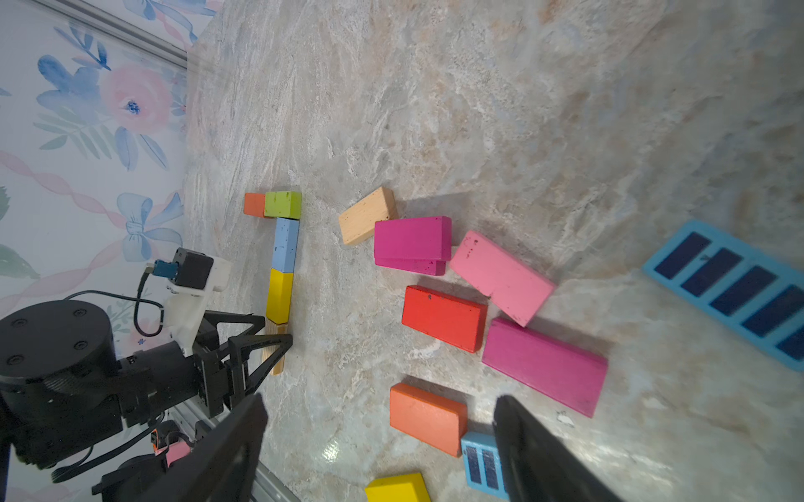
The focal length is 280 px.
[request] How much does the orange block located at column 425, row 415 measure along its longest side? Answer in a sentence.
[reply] It measures roughly 0.061 m.
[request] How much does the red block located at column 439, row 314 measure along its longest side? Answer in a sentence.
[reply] It measures roughly 0.062 m.
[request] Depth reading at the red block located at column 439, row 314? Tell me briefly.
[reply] Somewhere near 0.206 m.
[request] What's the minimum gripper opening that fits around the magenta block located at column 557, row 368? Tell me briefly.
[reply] Approximately 0.030 m.
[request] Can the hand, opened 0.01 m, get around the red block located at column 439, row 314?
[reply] No
